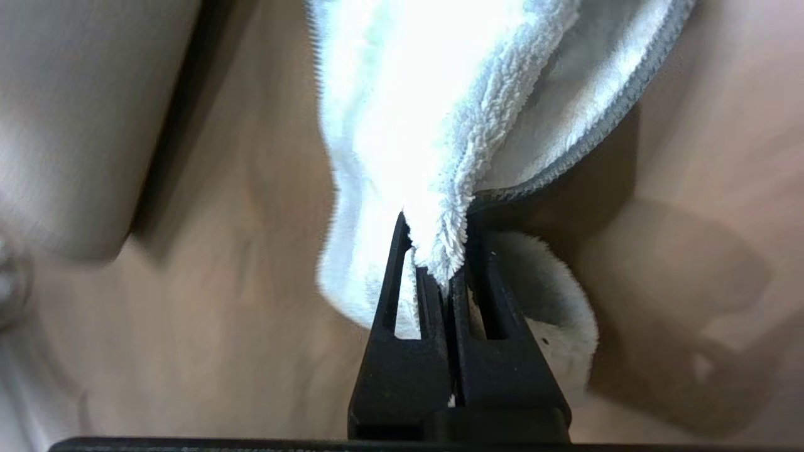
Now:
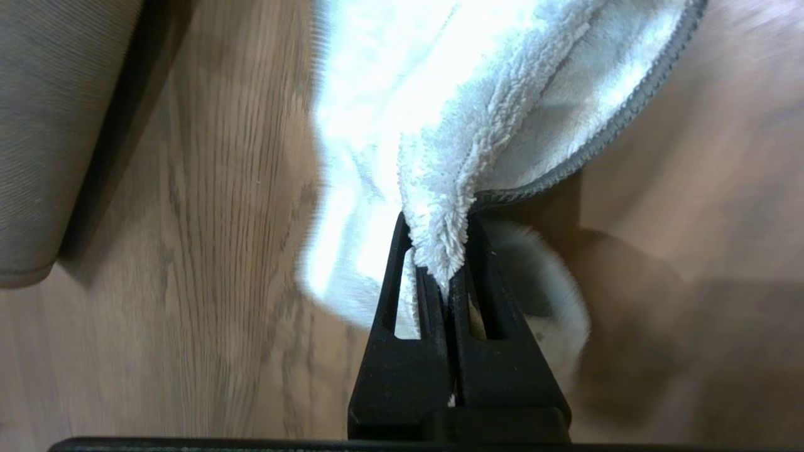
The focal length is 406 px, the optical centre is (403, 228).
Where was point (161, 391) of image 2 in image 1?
[238, 375]
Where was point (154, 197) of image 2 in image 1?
[230, 176]
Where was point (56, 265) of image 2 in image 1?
[128, 241]
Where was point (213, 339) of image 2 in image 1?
[296, 330]
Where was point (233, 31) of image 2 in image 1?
out of view
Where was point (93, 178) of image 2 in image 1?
[165, 155]
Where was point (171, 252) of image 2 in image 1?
[250, 235]
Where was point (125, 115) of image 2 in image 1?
[198, 85]
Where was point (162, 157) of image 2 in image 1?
[240, 132]
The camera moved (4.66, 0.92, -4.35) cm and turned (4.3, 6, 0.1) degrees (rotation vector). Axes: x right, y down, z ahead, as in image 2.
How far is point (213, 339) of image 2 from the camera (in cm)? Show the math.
Match in image 1: (296, 330)
Lens distortion: small
Corrected for the turn = (296, 330) rotated by (-4.3, -6, -0.1) degrees = (246, 368)
Shift in x = 246 - 213 = 33 px
Pixels from centre = 246 - 403 = -157 px
Depth = (focal length * move right - pixels from centre * move ahead) / shift = (406 * 4.66 - (-157) * (-4.35)) / 33 = (1891.96 - 682.95) / 33 = 1209.01 / 33 = 36.6 cm
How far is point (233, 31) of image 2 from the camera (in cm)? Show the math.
Match in image 1: out of view, so can't triangulate
Depth ~ 24.5 cm
